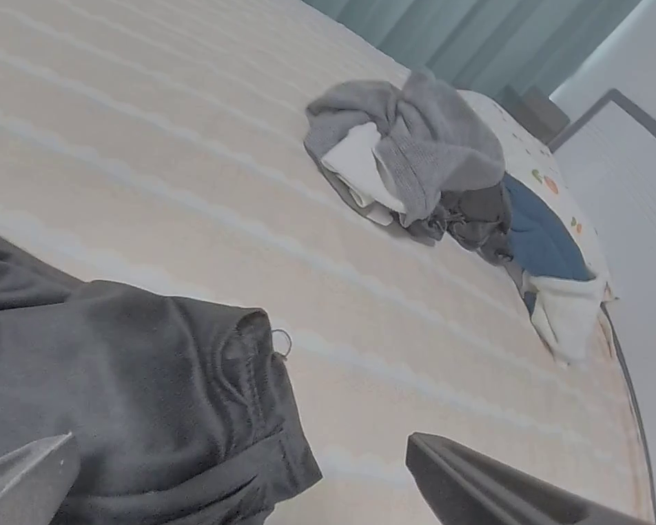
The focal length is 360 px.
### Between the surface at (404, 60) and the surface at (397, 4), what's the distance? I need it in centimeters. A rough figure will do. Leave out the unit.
24

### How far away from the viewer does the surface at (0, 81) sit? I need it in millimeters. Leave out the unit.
192

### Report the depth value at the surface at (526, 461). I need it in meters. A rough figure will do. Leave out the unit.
0.33

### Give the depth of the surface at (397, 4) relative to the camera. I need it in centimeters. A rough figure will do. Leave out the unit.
125

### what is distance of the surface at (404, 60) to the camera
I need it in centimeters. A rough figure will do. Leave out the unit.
143

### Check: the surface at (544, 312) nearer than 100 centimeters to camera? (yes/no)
yes

